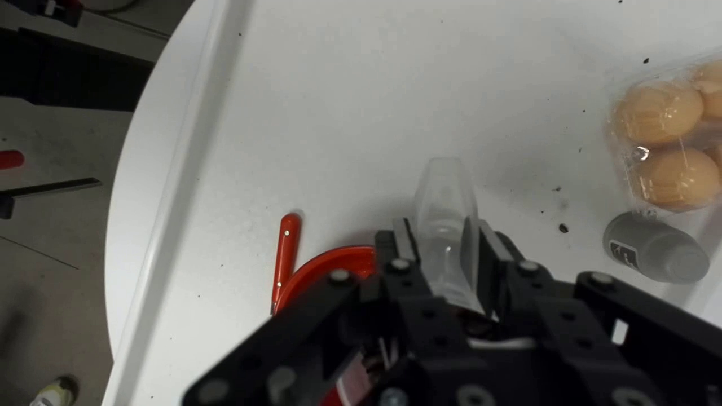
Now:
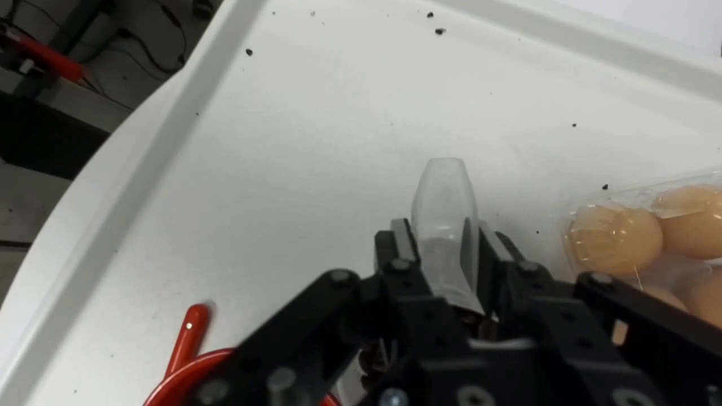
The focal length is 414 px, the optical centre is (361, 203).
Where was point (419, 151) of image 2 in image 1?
[470, 47]
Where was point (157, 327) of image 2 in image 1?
[256, 238]
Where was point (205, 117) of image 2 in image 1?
[249, 37]
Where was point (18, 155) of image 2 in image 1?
[39, 93]
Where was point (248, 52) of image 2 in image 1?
out of view
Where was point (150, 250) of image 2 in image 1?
[230, 174]
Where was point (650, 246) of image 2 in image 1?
[693, 119]
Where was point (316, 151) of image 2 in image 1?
[368, 60]
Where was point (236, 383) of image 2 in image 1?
on the gripper
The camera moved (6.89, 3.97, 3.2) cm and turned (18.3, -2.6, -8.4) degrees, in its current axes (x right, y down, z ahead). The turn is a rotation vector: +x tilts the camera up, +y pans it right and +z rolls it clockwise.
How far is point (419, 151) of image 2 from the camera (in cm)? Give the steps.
Same point in image 1: (470, 47)
Lens distortion: small
Without the rotation = (470, 47) rotated by (-18.3, 2.6, 8.4) degrees = (495, 202)
Shift in x = 495 - 419 = 76 px
Pixels from centre = 495 - 361 = 134 px
Depth = (focal length · move right - pixels from centre · move ahead) / shift = (414 · 6.89 - 134 · 3.2) / 76 = (2852.46 - 428.8) / 76 = 2423.66 / 76 = 31.9 cm
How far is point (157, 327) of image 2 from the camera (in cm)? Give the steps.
Same point in image 1: (256, 238)
Lens distortion: small
Without the rotation = (256, 238) rotated by (-18.3, 2.6, 8.4) degrees = (254, 362)
Shift in x = 254 - 157 = 97 px
Pixels from centre = 254 - 361 = -107 px
Depth = (focal length · move right - pixels from centre · move ahead) / shift = (414 · 6.89 - (-107) · 3.2) / 97 = (2852.46 - (-342.4)) / 97 = 3194.86 / 97 = 32.9 cm
